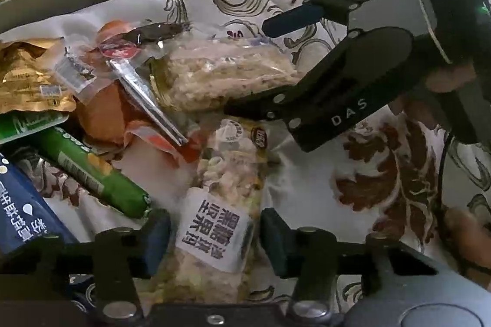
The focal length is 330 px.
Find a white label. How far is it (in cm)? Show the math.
Location: (216, 234)
Endpoints: (180, 213), (248, 250)
Size in pixels = sqrt((248 - 180)^2 + (250 - 213)^2) = 77 px
Real size ≈ 3.2 cm
Depth = focal length * real size / size in pixels = 330 * 3.2 / 77 = 13.7 cm
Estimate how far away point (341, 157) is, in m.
0.188
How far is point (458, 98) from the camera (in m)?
0.163
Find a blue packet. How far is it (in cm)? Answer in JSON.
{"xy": [11, 208], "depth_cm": 13.2}
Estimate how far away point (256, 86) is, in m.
0.212
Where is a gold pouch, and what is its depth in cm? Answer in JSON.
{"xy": [21, 81], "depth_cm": 17.8}
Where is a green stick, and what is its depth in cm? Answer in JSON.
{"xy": [90, 168], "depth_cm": 16.7}
